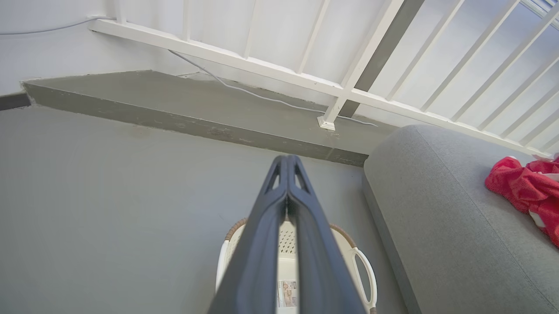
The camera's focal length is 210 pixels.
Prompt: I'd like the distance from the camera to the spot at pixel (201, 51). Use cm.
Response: 67.5

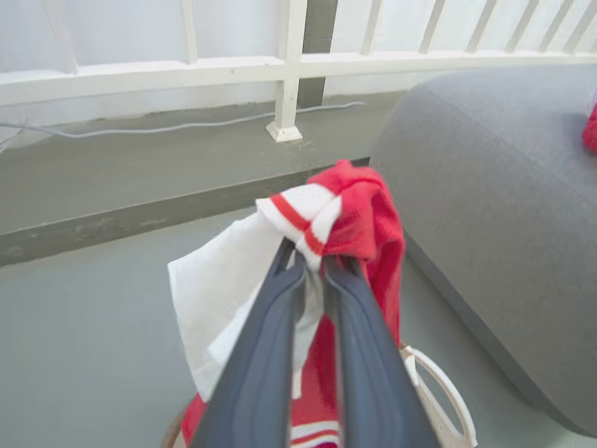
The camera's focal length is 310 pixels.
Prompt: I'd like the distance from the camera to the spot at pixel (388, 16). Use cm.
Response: 84.2

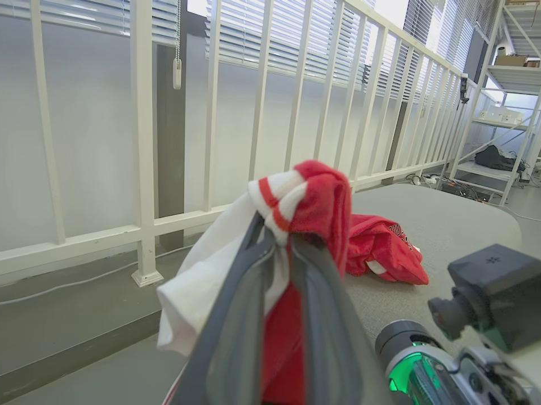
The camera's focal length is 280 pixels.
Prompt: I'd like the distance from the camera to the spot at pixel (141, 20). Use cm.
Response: 59.5

